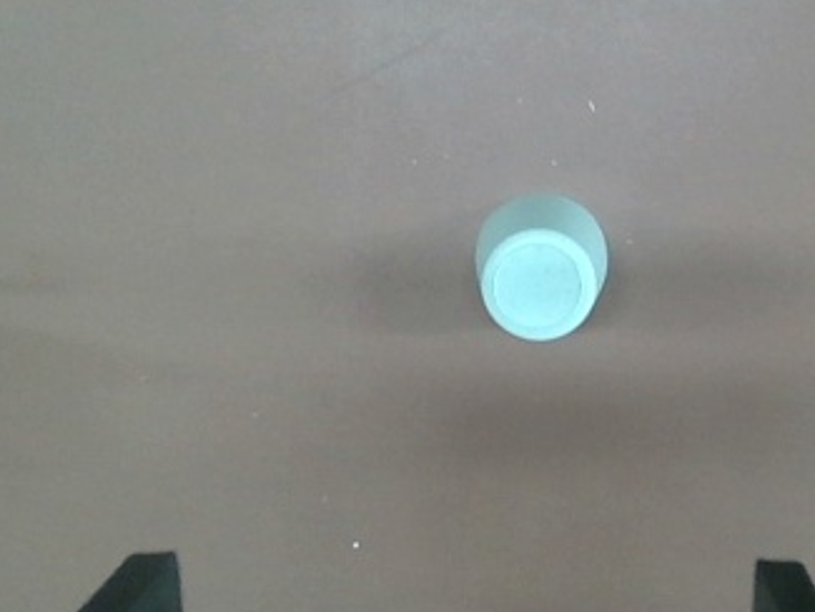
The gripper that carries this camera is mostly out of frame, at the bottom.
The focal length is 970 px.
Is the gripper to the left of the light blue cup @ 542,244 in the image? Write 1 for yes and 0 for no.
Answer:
1
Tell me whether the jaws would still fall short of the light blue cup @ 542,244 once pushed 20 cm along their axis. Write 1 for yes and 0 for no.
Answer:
1
